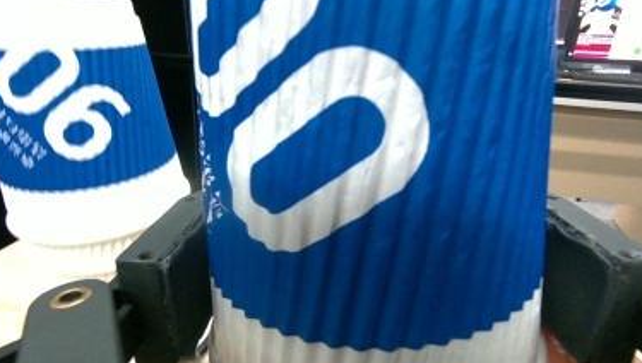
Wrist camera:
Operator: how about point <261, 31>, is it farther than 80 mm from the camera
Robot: no
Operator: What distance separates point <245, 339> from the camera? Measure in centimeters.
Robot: 6.4 cm.
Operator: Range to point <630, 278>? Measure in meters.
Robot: It's roughly 0.061 m from the lens.
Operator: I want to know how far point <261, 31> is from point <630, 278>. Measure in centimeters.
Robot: Just about 7.2 cm.
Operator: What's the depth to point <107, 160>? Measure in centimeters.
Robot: About 15.3 cm.
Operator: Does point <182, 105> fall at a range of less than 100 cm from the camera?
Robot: no
